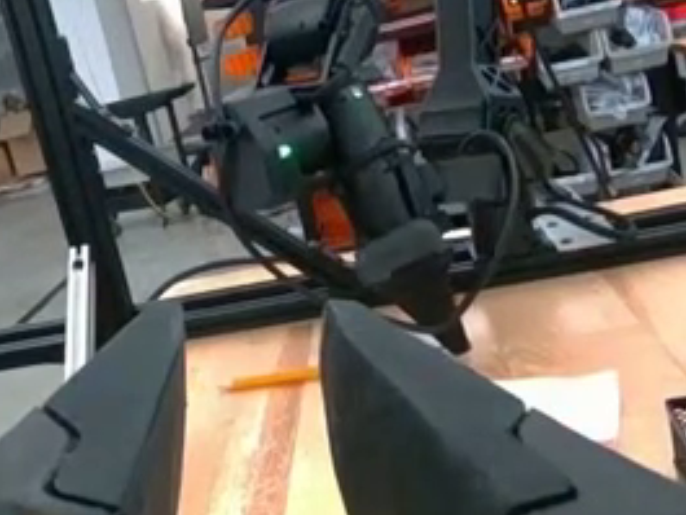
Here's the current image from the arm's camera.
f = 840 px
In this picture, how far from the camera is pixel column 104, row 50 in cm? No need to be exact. 481cm
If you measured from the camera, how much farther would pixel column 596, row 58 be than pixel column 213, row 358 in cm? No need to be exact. 149cm
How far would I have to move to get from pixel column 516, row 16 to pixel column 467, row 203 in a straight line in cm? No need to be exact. 168cm
